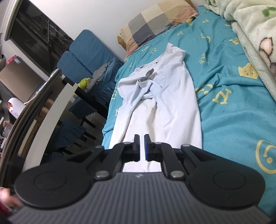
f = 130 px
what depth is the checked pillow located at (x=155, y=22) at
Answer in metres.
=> Depth: 0.888m.
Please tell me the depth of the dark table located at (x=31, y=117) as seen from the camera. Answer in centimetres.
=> It's roughly 56.8cm from the lens.
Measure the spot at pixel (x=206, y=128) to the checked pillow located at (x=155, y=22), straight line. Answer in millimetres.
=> I get 981mm.
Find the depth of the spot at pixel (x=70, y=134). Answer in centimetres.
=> Approximately 116.6cm.
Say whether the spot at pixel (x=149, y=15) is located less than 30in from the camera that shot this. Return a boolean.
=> False
